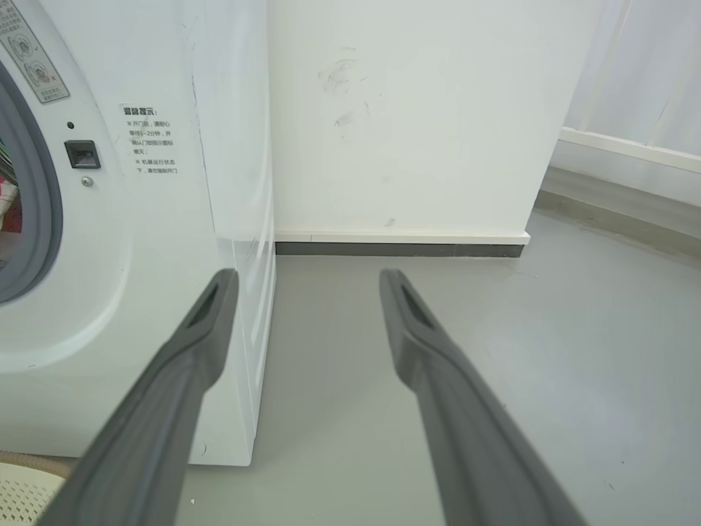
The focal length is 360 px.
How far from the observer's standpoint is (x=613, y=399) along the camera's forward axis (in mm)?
722

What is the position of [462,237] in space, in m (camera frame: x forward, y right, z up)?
(1.014, 0.298, 0.071)

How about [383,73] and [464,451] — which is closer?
[464,451]

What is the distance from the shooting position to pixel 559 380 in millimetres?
747

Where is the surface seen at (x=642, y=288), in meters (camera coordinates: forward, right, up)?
(1.019, 0.761, -0.068)

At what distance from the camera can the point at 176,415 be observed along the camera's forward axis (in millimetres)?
65

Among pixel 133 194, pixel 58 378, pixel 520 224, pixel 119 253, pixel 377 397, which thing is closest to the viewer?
pixel 133 194

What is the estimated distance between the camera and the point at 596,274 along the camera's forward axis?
1058 millimetres

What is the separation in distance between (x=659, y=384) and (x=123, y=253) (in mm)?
963

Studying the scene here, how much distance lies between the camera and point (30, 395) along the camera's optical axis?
1.263 ft

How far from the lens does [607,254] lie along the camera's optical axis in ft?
3.751

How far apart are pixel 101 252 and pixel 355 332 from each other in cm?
57.1

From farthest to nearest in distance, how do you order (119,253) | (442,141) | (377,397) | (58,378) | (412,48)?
(442,141) → (412,48) → (377,397) → (58,378) → (119,253)

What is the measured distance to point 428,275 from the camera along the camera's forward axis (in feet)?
3.249

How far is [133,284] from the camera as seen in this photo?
30.4 cm

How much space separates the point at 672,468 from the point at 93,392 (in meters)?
0.871

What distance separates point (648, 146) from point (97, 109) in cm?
160.7

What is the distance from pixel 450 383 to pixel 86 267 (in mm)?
361

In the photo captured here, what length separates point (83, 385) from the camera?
14.92 inches

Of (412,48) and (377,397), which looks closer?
(377,397)

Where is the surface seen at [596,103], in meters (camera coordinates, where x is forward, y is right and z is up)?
(1.323, 0.848, 0.555)

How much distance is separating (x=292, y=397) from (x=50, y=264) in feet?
1.491

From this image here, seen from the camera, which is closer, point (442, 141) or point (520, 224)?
point (442, 141)
